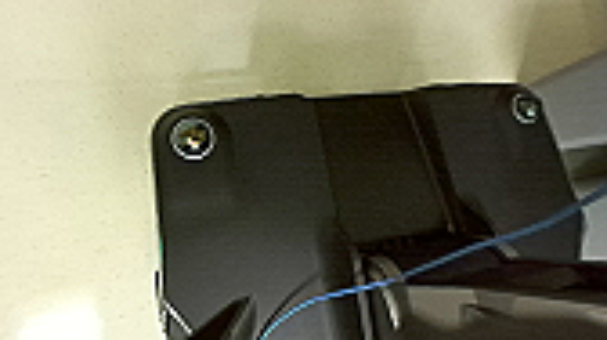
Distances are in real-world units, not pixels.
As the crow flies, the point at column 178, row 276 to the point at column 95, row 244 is 14 inches.
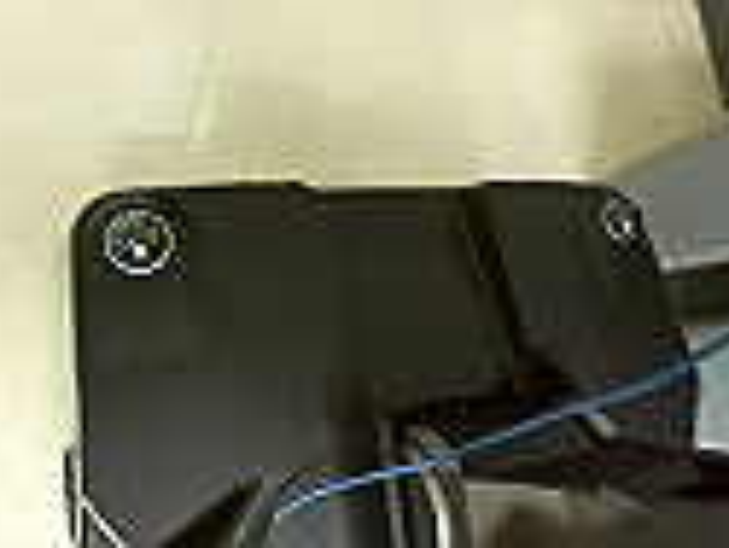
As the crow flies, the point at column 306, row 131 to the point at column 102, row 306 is 20 inches.
